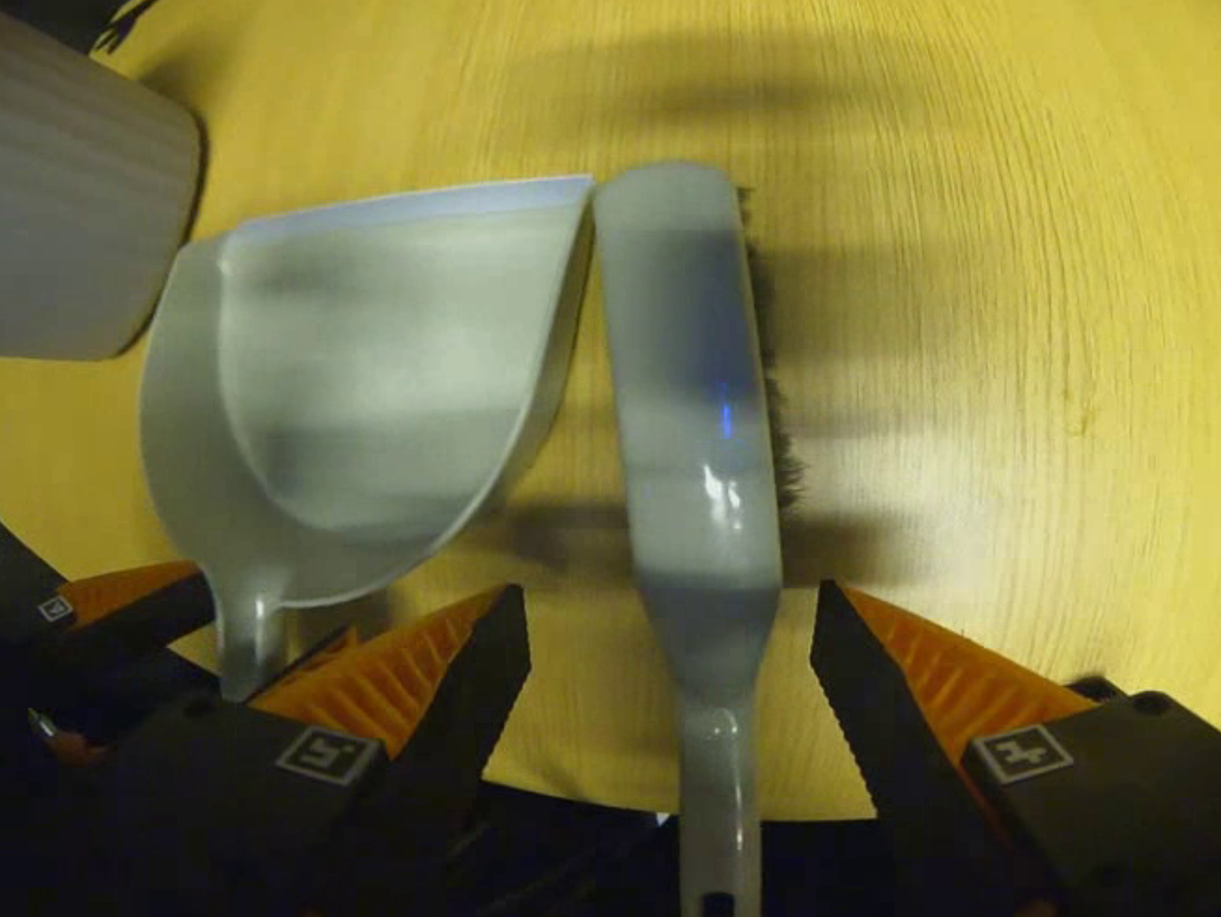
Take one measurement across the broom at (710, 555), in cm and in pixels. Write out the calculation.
True span ≈ 3.9 cm
Endpoints: (632, 564), (781, 548)
Apparent span = √((781 − 632)² + (564 − 548)²) = 150 px
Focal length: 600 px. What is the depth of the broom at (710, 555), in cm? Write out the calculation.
Distance from the camera = focal length × true span ÷ apparent span = 600 × 3.9 ÷ 150 = 15.6 cm
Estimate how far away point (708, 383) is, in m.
0.150
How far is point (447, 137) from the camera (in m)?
0.221
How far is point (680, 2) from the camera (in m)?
0.207
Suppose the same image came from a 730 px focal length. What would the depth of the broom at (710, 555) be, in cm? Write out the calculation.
Distance from the camera = focal length × true span ÷ apparent span = 730 × 3.9 ÷ 150 = 19.0 cm
